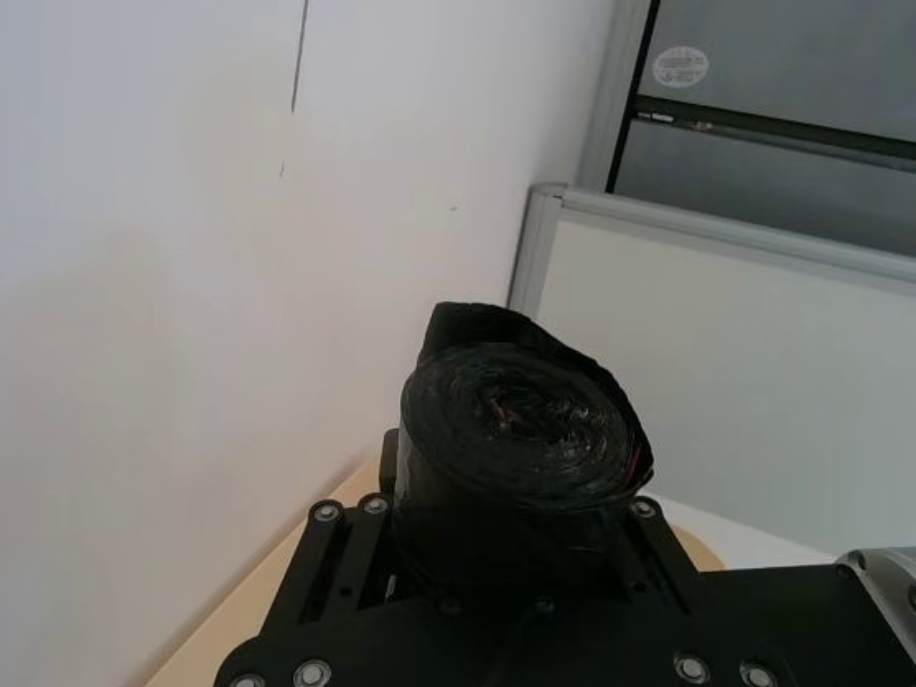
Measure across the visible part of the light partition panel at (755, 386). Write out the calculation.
Physical size ≈ 33.7 cm
Endpoints: (729, 517), (787, 233)
Apparent size = √((787 − 729)² + (517 − 233)²) = 290 px
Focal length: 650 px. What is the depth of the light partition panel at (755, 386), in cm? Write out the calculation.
Distance from the camera = focal length × physical size ÷ apparent size = 650 × 33.7 ÷ 290 = 75.5 cm
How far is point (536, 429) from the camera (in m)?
0.134
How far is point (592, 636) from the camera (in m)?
0.118
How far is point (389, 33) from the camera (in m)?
0.302
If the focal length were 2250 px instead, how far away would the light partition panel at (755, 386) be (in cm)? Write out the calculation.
Distance from the camera = focal length × physical size ÷ apparent size = 2250 × 33.7 ÷ 290 = 261.5 cm
